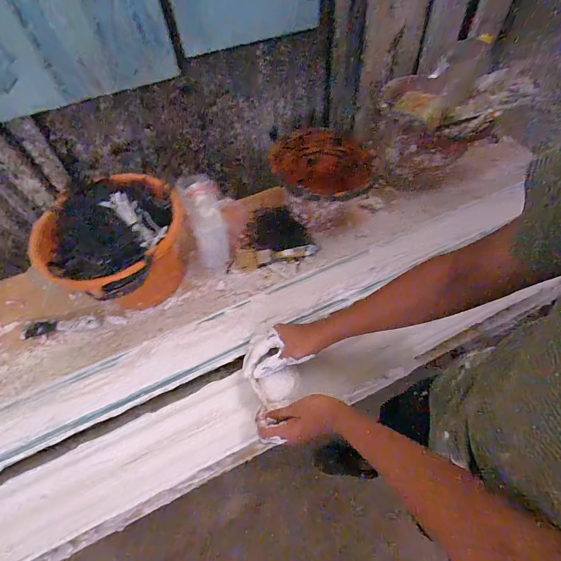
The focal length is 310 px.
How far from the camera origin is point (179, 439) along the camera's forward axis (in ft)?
1.759

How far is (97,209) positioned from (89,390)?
345 mm

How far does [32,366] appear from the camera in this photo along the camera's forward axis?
0.657 meters

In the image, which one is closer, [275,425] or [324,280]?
[275,425]

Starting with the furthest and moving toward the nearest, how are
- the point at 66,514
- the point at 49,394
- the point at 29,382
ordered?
the point at 29,382 → the point at 49,394 → the point at 66,514

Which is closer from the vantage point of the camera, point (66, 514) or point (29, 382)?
point (66, 514)

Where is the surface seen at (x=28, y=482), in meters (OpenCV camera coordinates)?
(-0.409, 0.327, 0.503)

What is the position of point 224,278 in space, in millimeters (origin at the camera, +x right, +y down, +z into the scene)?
(-137, -5, 762)

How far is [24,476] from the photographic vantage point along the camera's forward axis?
20.01 inches

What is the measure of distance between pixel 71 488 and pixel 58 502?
23 millimetres

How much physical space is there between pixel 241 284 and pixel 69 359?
1.318 ft

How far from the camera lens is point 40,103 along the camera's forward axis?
0.846 meters

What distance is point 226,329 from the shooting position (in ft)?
2.087

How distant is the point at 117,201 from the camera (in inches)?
24.56

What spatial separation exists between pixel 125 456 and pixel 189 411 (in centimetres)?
11.9

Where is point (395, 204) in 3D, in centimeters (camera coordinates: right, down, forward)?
(32.2, -21.4, 87.1)

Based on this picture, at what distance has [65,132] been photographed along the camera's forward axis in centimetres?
91.4

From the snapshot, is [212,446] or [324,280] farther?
[324,280]

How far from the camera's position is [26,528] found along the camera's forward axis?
465 millimetres

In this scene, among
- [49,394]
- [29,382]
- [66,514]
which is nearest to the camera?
[66,514]

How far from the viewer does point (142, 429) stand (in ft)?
1.780

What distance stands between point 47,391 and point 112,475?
0.668 feet

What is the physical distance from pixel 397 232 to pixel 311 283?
29.4cm
